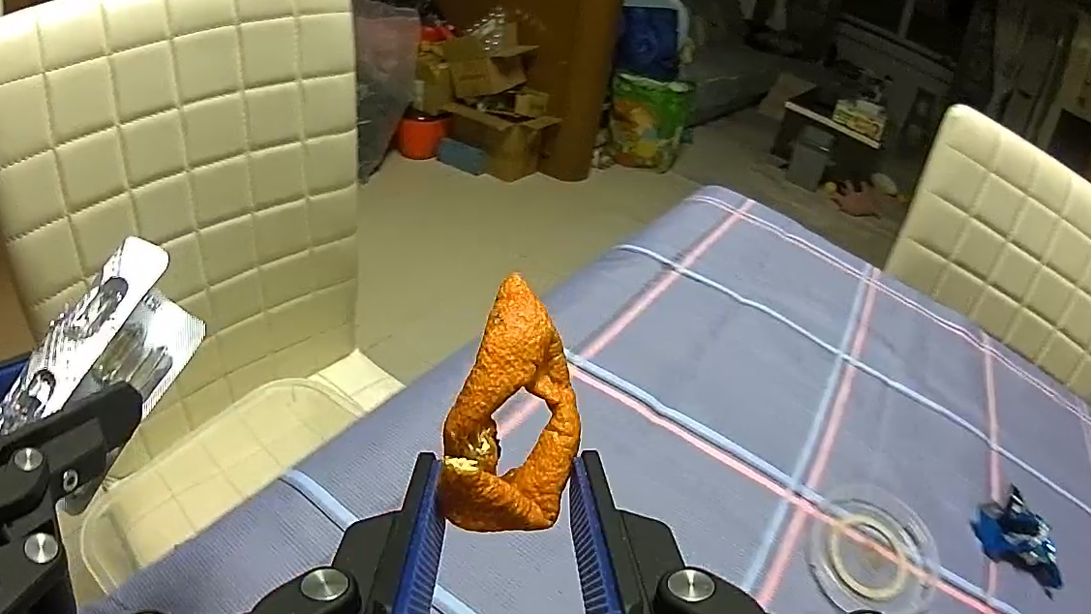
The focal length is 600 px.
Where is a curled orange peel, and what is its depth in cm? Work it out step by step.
Position in the image: (517, 355)
Endpoints: (482, 531), (548, 314)
Size in pixels = sqrt((548 - 482)^2 + (531 - 314)^2) = 227 px
Real size: about 4.6 cm
Distance = focal length * real size / size in pixels = 600 * 4.6 / 227 = 12.2 cm
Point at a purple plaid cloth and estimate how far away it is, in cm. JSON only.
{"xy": [753, 373], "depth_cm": 38.1}
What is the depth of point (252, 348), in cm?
64.8
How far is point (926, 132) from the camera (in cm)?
443.9
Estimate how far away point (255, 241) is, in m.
0.58
